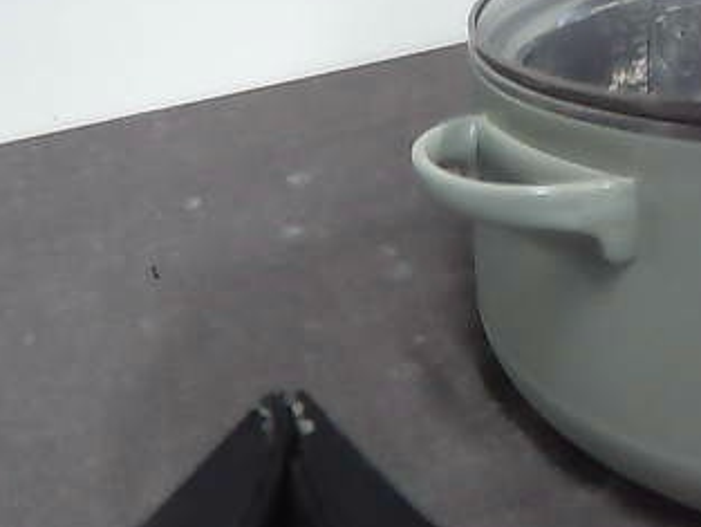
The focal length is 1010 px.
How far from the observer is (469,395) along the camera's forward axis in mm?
401

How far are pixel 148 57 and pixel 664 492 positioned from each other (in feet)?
1.891

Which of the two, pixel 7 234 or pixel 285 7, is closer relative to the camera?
pixel 7 234

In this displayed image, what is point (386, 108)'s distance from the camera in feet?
2.316

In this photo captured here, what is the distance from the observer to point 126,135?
74.3 centimetres

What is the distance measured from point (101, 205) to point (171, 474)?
0.287 m

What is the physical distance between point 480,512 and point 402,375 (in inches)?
3.36

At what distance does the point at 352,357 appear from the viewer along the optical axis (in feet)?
1.431

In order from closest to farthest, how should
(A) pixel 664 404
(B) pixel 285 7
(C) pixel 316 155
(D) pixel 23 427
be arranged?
(A) pixel 664 404, (D) pixel 23 427, (C) pixel 316 155, (B) pixel 285 7

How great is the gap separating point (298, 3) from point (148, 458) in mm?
491

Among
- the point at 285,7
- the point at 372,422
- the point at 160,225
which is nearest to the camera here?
the point at 372,422

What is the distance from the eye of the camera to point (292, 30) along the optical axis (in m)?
0.802

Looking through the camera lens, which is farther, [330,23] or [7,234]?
[330,23]

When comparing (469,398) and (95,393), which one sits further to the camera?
(95,393)

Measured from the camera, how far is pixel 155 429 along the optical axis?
409 millimetres

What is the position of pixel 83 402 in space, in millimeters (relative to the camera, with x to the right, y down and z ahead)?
(-115, 60, 434)

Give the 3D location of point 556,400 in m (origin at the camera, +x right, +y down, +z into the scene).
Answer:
(0.066, 0.044, 0.335)

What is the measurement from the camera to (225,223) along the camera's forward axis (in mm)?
578

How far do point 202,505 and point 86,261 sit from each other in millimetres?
480

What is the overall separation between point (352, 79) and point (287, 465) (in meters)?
0.680

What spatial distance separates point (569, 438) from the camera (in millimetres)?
346

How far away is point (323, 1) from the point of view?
797 millimetres

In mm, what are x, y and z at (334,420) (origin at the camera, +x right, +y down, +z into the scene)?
(-6, 61, 400)
